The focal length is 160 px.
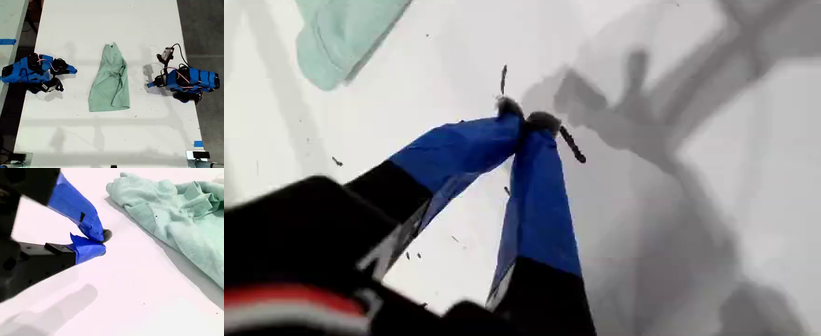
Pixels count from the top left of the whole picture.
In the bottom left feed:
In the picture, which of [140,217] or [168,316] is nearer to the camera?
[168,316]

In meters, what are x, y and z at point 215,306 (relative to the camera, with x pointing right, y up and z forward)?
(0.080, -0.046, 0.126)

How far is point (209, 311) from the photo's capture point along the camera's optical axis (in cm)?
12.3

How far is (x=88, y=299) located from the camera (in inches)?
5.51

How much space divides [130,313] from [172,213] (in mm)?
130

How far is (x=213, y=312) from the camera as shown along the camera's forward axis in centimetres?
12.2

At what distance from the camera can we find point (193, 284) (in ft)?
0.469

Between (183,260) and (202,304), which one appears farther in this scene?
(183,260)

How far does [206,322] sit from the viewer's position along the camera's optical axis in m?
0.117

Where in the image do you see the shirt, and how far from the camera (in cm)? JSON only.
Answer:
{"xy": [179, 218], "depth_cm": 17.7}

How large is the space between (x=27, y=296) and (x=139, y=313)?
3.83 inches

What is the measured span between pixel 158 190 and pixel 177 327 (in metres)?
0.179

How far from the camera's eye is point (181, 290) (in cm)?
13.9

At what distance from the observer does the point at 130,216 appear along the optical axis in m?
0.239

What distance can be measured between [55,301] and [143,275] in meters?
0.081

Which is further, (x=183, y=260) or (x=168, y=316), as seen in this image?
(x=183, y=260)

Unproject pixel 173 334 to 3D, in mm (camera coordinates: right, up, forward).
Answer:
(43, -62, 113)

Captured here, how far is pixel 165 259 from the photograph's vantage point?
0.553 ft
